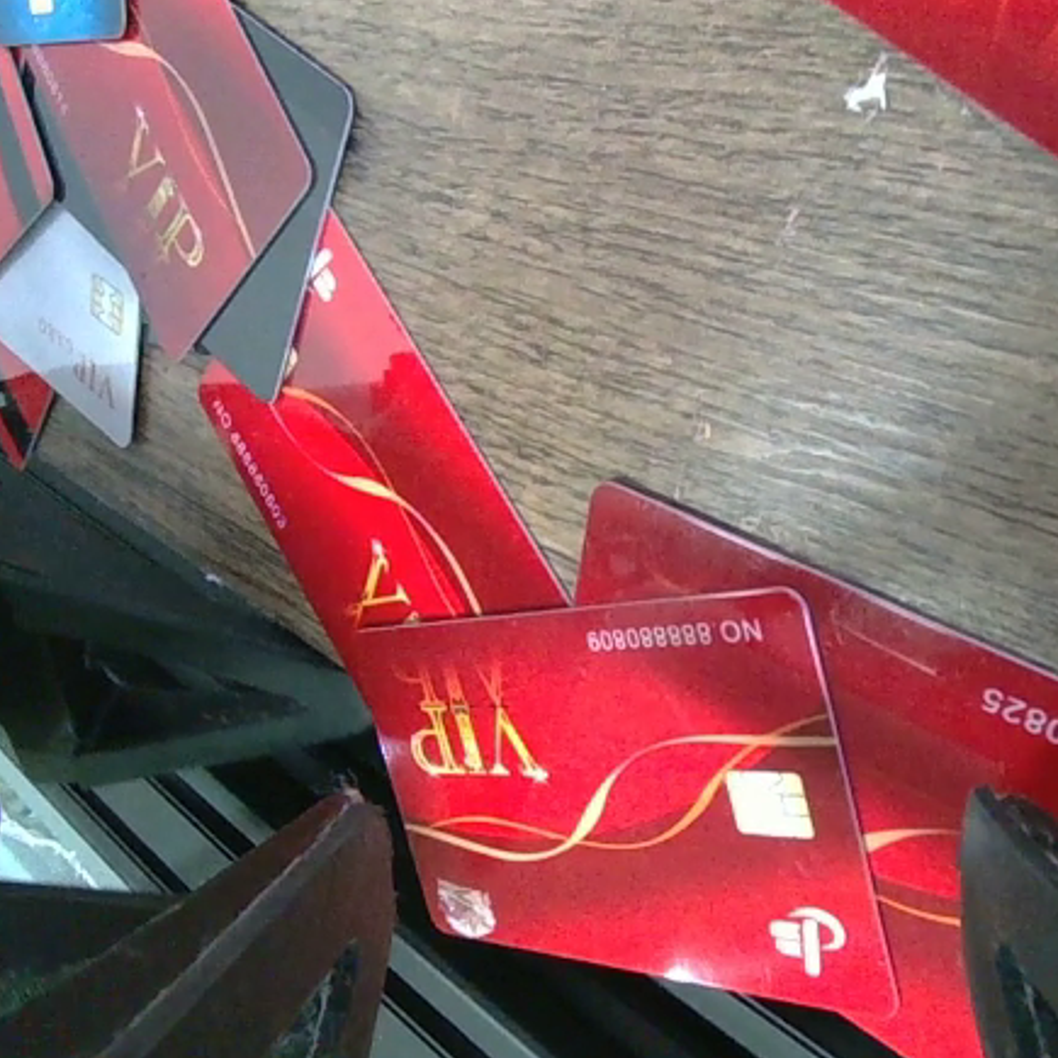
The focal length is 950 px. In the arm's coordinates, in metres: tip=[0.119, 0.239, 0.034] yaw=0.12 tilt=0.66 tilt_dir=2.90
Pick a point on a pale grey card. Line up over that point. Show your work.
Pale grey card: pixel (69, 329)
Spot straight below the gripper: (787, 765)
Error right in the image: about -0.166 m
Error up in the image: about 0.049 m
Image right, in the arm's axes = (cos(yaw), sin(yaw)) = (cos(0.12), sin(0.12)) = (0.993, 0.120)
Image up, in the arm's axes = (-sin(yaw), cos(yaw)) = (-0.120, 0.993)
Move = error right * image right + error up * image up = -0.166 * (0.993, 0.120) + 0.049 * (-0.120, 0.993) = (-0.171, 0.029) m
New position = tip + move = (0.119, 0.239) + (-0.171, 0.029) = (-0.052, 0.268) m
Length of the move = sqrt((-0.171)^2 + 0.029^2) = 0.173 m
Lined up before the move (within 0.02 m)? 0.173 >= 0.02, so no
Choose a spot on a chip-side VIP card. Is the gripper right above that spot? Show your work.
Chip-side VIP card: pixel (616, 791)
Spot straight below the gripper: (787, 765)
Error right in the image: about -0.027 m
Error up in the image: about -0.012 m
Image right, in the arm's axes = (cos(yaw), sin(yaw)) = (cos(0.12), sin(0.12)) = (0.993, 0.120)
Image up, in the arm's axes = (-sin(yaw), cos(yaw)) = (-0.120, 0.993)
Move = error right * image right + error up * image up = -0.027 * (0.993, 0.120) + (-0.012) * (-0.120, 0.993) = (-0.025, -0.015) m
New position = tip + move = (0.119, 0.239) + (-0.025, -0.015) = (0.094, 0.224) m
Length of the move = sqrt((-0.025)^2 + (-0.015)^2) = 0.029 m
Lined up (within 0.02 m)? 0.029 >= 0.02, so no
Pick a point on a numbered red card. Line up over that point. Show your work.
Numbered red card: pixel (1054, 779)
Spot straight below the gripper: (787, 765)
Error right in the image: about 0.030 m
Error up in the image: about 0.007 m
Image right, in the arm's axes = (cos(yaw), sin(yaw)) = (cos(0.12), sin(0.12)) = (0.993, 0.120)
Image up, in the arm's axes = (-sin(yaw), cos(yaw)) = (-0.120, 0.993)
Move = error right * image right + error up * image up = 0.030 * (0.993, 0.120) + 0.007 * (-0.120, 0.993) = (0.029, 0.011) m
New position = tip + move = (0.119, 0.239) + (0.029, 0.011) = (0.148, 0.250) m
Length of the move = sqrt(0.029^2 + 0.011^2) = 0.031 m
Lined up before the move (within 0.02 m)? 0.031 >= 0.02, so no
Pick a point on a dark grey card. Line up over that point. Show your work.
Dark grey card: pixel (261, 300)
Spot straight below the gripper: (787, 765)
Error right in the image: about -0.096 m
Error up in the image: about 0.055 m
Image right, in the arm's axes = (cos(yaw), sin(yaw)) = (cos(0.12), sin(0.12)) = (0.993, 0.120)
Image up, in the arm's axes = (-sin(yaw), cos(yaw)) = (-0.120, 0.993)
Move = error right * image right + error up * image up = -0.096 * (0.993, 0.120) + 0.055 * (-0.120, 0.993) = (-0.102, 0.043) m
New position = tip + move = (0.119, 0.239) + (-0.102, 0.043) = (0.017, 0.282) m
Length of the move = sqrt((-0.102)^2 + 0.043^2) = 0.111 m
Lined up before the move (within 0.02 m)? 0.111 >= 0.02, so no
